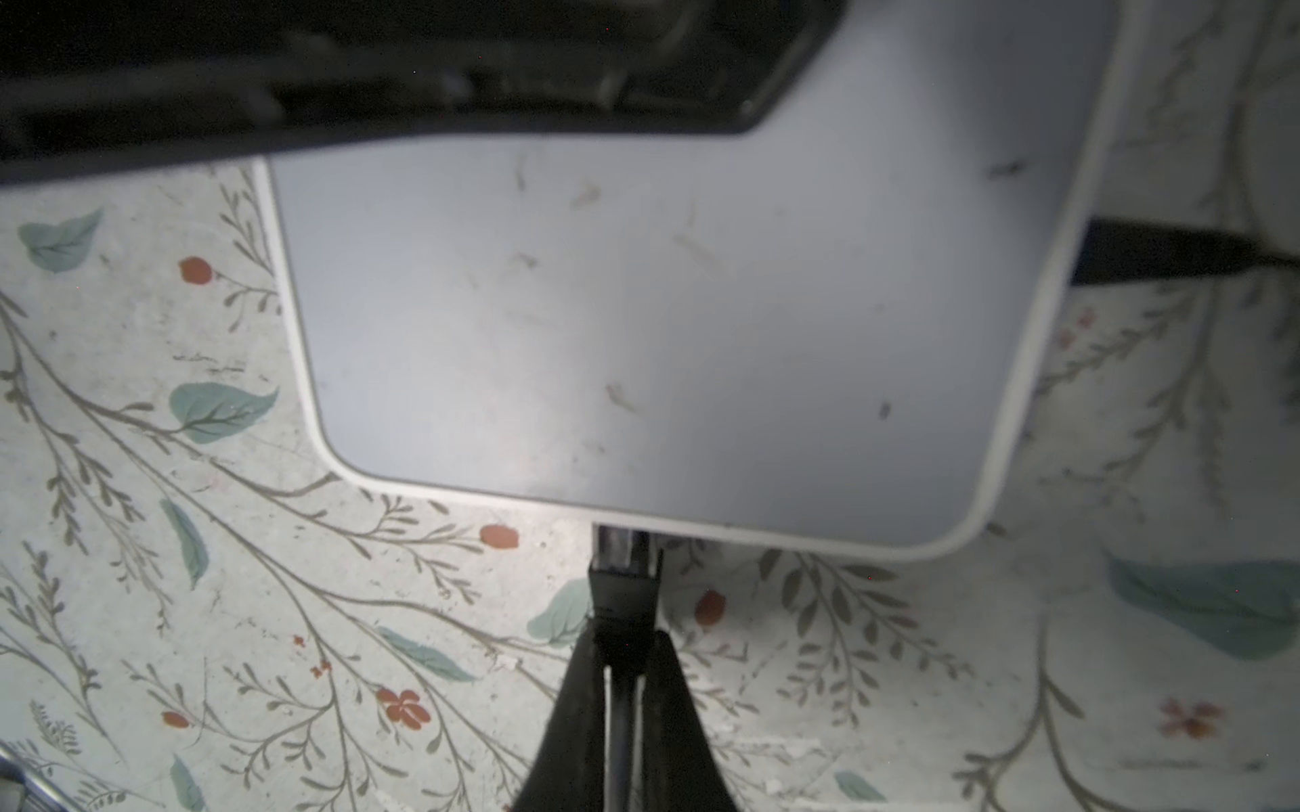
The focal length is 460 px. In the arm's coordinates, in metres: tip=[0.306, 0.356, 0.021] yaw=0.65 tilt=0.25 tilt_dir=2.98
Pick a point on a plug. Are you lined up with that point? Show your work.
Plug: pixel (622, 583)
Going straight down, the gripper lands at: (629, 617)
Offset right in the picture ≈ 0.002 m
Offset up in the picture ≈ 0.022 m
Picture right, in the arm's axes = (cos(yaw), sin(yaw)) = (cos(0.65), sin(0.65)) = (0.796, 0.605)
Picture up, in the arm's axes = (-sin(yaw), cos(yaw)) = (-0.605, 0.796)
Move = offset right × picture right + offset up × picture up = 0.002 × (0.796, 0.605) + 0.022 × (-0.605, 0.796) = (-0.012, 0.019) m
Target = tip + move = (0.306, 0.356) + (-0.012, 0.019) = (0.294, 0.375) m
Distance to move = √((-0.012)² + 0.019²) = 0.022 m
Lined up (within 0.02 m)? 0.022 ≥ 0.02, so no
